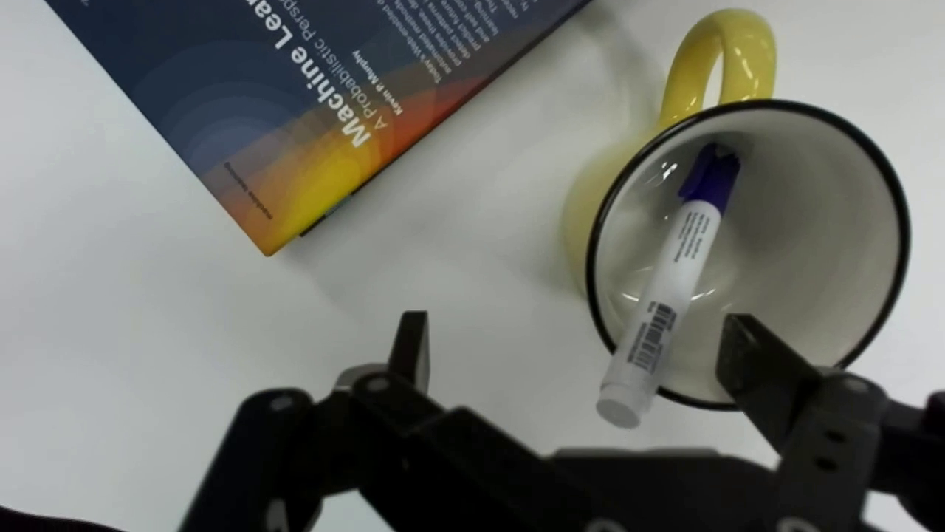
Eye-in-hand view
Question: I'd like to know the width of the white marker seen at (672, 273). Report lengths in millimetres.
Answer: 14

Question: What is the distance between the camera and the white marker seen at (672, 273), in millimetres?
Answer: 175

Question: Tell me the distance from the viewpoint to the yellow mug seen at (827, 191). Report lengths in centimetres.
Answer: 17.7

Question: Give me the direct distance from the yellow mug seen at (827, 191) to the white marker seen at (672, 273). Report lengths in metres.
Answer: 0.057

